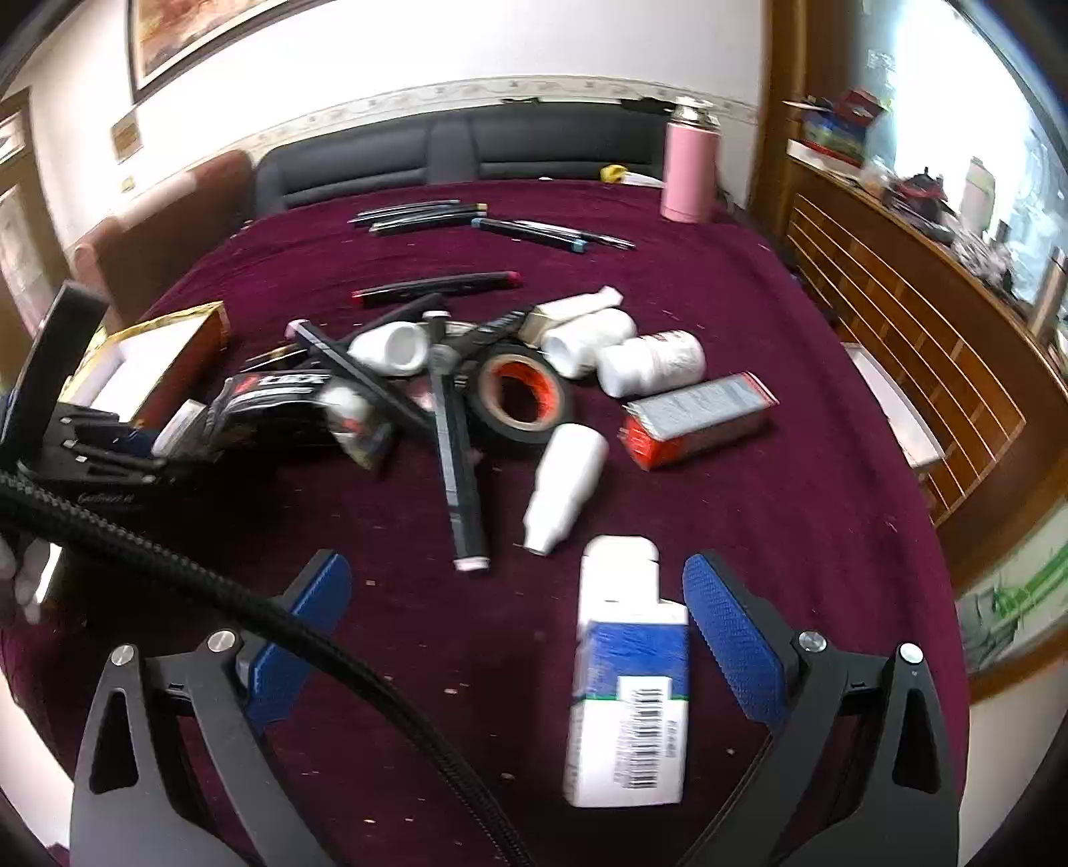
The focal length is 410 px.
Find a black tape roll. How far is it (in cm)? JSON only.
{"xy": [517, 399], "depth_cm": 25.3}
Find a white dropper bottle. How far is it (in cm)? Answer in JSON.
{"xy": [573, 461], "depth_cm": 20.1}
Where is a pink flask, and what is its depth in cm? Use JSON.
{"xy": [691, 149], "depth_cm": 38.6}
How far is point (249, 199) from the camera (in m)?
1.310
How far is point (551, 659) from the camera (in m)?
0.159
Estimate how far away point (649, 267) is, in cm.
38.5
